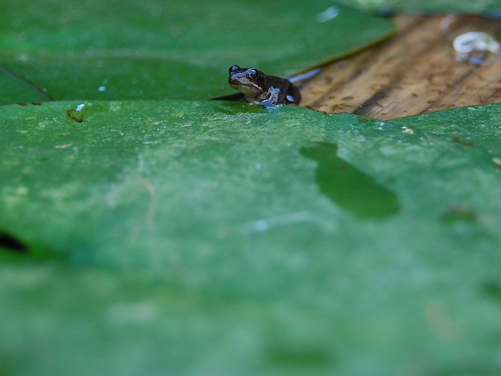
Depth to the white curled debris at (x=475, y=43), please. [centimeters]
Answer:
23.2 cm
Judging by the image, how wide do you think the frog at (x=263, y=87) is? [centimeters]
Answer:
0.8 cm
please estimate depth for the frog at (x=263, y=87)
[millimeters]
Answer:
198 mm
